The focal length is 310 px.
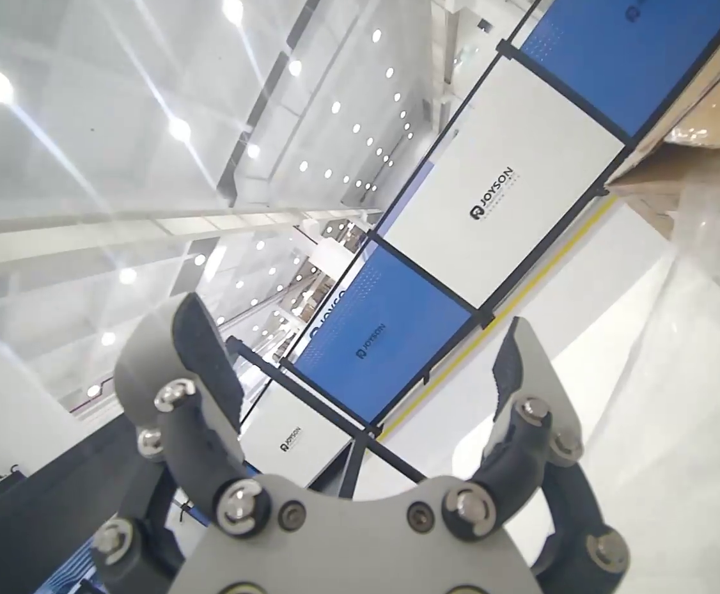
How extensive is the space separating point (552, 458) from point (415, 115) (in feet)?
29.450

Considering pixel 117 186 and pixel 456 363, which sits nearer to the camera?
pixel 456 363

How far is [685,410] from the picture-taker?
0.240 m

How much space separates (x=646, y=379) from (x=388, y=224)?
2.220 m

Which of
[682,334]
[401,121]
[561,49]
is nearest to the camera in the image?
[682,334]

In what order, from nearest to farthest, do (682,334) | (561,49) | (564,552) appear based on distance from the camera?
(564,552), (682,334), (561,49)

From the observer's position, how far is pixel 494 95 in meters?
2.017

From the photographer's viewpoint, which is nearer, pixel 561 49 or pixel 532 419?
pixel 532 419

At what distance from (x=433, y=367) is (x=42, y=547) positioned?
254.6 cm

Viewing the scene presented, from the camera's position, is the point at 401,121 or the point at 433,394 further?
the point at 401,121

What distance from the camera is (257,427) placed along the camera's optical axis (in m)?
3.021

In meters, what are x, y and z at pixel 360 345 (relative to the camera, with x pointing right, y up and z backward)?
(0.014, -0.427, -2.689)

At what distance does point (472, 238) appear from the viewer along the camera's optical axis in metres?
2.316

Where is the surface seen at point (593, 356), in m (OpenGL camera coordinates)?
(0.296, -0.076, -0.379)

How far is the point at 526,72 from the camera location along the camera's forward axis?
1.931 meters

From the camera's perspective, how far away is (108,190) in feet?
11.699

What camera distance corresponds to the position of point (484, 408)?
1690 millimetres

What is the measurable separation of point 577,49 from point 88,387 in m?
6.631

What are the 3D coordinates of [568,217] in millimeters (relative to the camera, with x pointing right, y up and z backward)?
(1465, 560, -2124)

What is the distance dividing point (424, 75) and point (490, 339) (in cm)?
785.7

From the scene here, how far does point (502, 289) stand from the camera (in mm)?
2373

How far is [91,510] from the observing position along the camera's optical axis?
1.364ft

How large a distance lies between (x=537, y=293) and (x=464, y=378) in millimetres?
758
